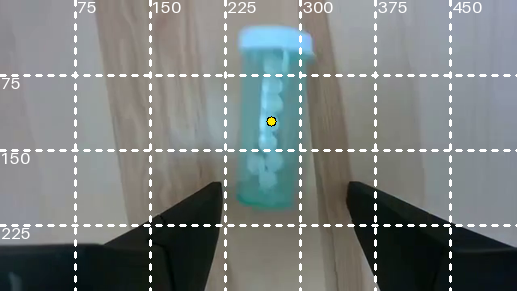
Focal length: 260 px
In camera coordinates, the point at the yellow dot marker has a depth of 104 millimetres.
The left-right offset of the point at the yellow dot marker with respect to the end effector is 6 millimetres left.
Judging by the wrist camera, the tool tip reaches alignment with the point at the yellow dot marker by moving up.
